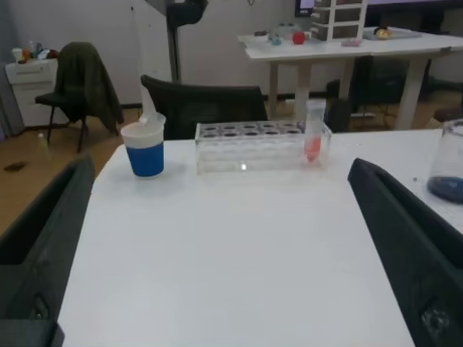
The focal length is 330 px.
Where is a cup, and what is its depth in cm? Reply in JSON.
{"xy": [142, 134], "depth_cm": 60.8}
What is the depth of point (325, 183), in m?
0.549
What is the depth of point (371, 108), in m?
3.013
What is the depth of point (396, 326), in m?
0.314
